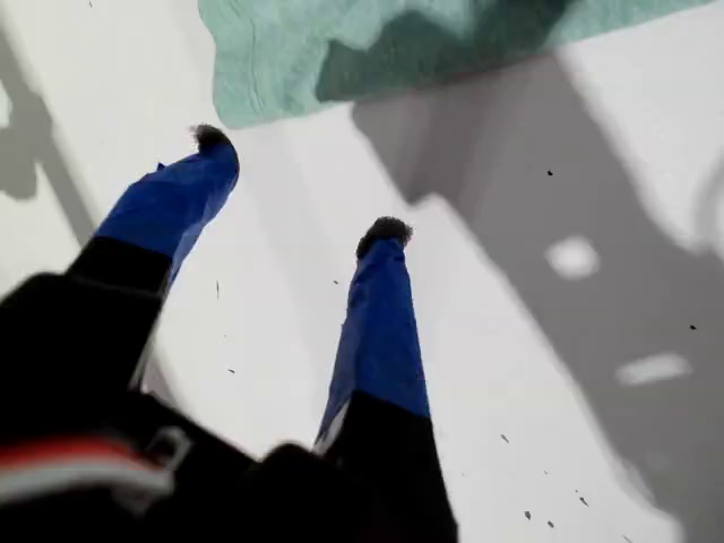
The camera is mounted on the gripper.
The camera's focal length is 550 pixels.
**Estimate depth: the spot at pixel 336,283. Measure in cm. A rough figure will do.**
23

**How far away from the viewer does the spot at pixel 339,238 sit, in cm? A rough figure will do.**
22

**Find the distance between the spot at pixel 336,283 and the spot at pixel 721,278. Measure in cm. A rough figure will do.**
13

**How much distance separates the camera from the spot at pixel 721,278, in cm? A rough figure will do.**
15

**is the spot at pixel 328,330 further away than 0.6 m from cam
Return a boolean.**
False

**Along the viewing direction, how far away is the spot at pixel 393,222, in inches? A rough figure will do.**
8

